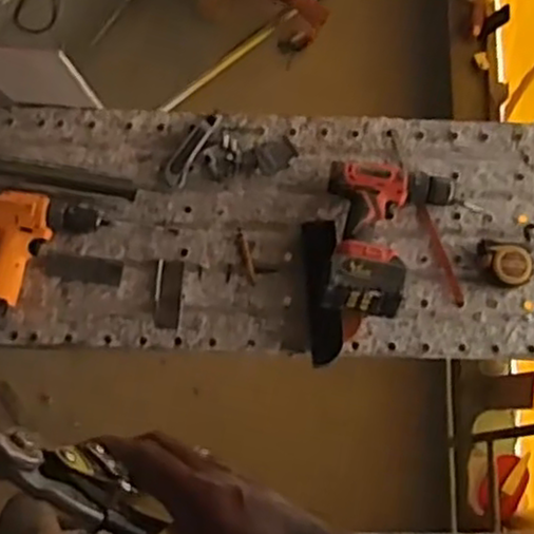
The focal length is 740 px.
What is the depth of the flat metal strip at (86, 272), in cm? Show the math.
Opposite edges: (38, 263), (121, 273)
Real size ≈ 12.6 cm
Size in the image = √((121 - 38)² + (273 - 263)²) = 84 px
Depth = focal length × real size / size in the image = 740 × 12.6 / 84 = 111.0 cm
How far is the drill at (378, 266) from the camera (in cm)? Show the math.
Opposite edges: (392, 163), (392, 318)
Real size ≈ 22.9 cm
Size in the image = 318 - 163 = 155 px
Depth = focal length × real size / size in the image = 740 × 22.9 / 155 = 109.3 cm
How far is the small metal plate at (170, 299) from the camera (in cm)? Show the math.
Opposite edges: (174, 261), (165, 329)
Real size ≈ 10.2 cm
Size in the image = √((174 - 165)² + (329 - 261)²) = 69 px
Depth = focal length × real size / size in the image = 740 × 10.2 / 69 = 109.4 cm
